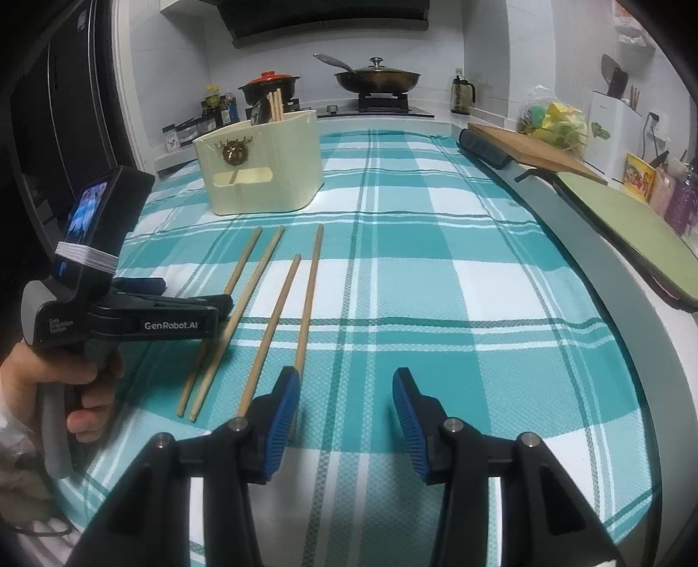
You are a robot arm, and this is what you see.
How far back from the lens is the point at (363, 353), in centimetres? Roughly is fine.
18 centimetres
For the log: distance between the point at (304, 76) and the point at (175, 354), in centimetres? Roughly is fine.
134 centimetres
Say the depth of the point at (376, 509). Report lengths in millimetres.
105 millimetres
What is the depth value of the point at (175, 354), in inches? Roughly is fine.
7 inches
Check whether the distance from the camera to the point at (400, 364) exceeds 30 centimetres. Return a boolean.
False
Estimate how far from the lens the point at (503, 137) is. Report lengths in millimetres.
384 millimetres
